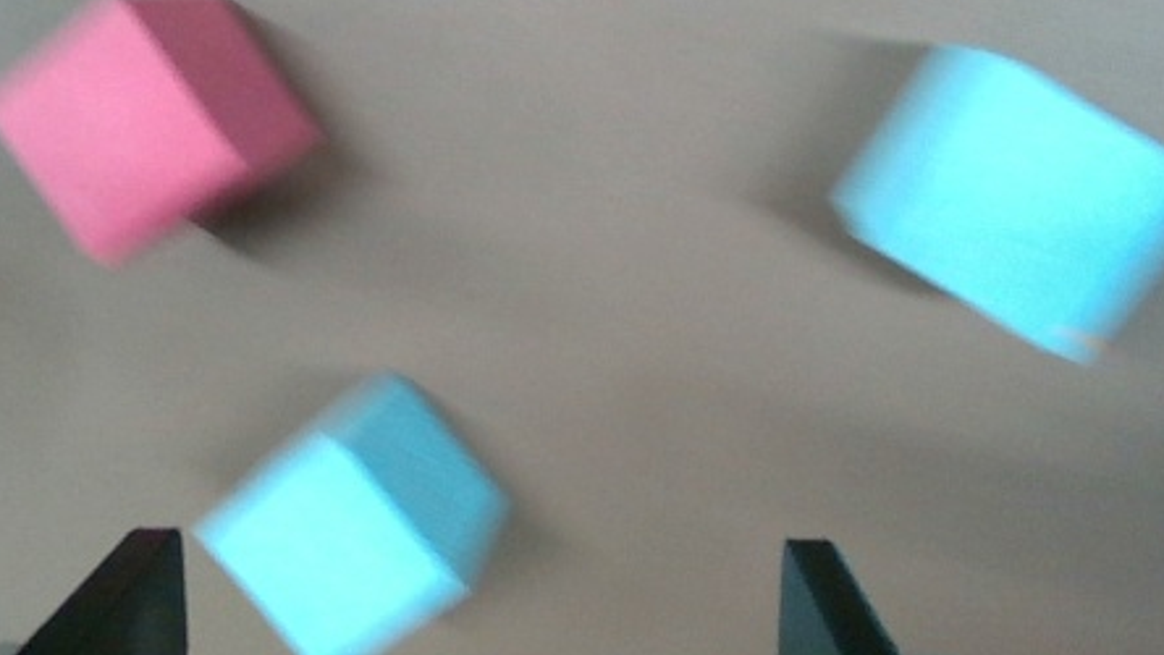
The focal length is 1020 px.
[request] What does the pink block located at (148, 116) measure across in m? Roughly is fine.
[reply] Best guess: 0.08 m.
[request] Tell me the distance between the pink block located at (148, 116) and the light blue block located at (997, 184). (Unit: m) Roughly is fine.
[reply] Approximately 0.23 m.
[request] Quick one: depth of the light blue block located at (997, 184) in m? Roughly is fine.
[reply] It's about 0.26 m away.
